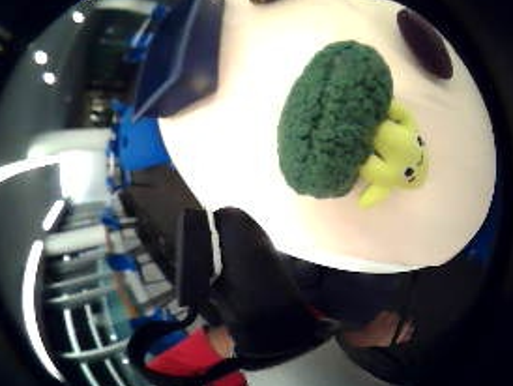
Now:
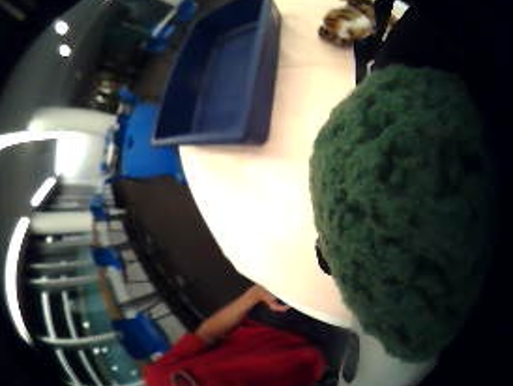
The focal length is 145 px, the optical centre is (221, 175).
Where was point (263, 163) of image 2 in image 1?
[217, 110]
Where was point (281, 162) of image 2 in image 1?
[231, 102]
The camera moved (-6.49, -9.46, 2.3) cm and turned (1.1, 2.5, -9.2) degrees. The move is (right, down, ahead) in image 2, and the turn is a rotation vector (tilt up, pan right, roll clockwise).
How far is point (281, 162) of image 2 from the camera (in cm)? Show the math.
Same point in image 1: (231, 102)
Lens distortion: too large to triangulate
Estimated depth ≈ 20.9 cm
